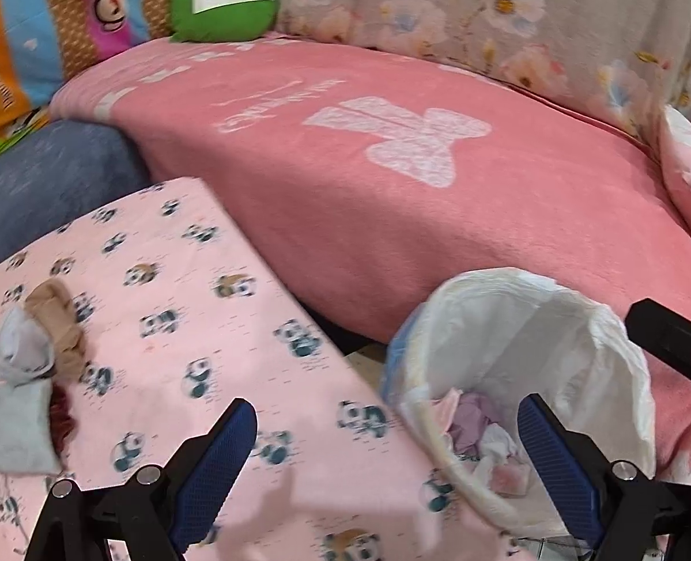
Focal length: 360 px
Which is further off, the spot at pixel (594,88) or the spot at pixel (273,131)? The spot at pixel (594,88)
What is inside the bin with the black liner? The liner is white; it holds small crumpled cloths.
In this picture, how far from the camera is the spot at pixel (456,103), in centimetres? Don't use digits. Fifty-seven centimetres
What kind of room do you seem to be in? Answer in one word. Bedroom
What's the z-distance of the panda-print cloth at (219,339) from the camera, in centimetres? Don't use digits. Twenty-six centimetres
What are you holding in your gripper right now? Nothing, the gripper is open and empty.
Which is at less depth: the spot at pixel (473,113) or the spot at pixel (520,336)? The spot at pixel (520,336)
